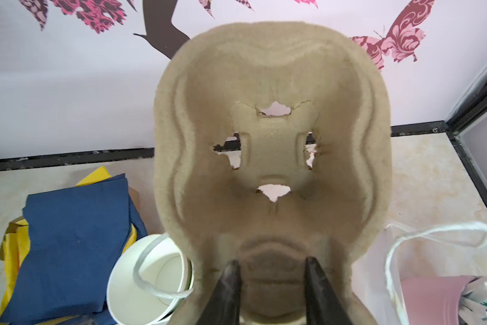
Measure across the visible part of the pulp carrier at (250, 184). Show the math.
Actual size ≈ 10.5 cm
Opposite edges: (154, 184), (391, 184)
Size in pixels = 391 - 154 = 237 px
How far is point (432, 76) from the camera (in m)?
0.460
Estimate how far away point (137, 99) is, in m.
0.434
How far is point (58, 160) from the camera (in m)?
0.530
